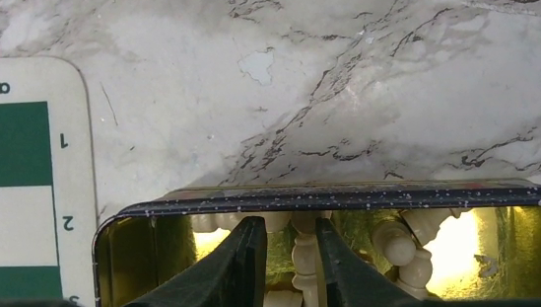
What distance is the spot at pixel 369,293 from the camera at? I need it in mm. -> 79 mm
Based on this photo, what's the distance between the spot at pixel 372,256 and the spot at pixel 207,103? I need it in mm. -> 97 mm
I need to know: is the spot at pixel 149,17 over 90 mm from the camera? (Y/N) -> Y
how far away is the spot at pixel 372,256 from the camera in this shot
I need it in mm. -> 178 mm
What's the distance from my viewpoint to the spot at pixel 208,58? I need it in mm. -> 189 mm
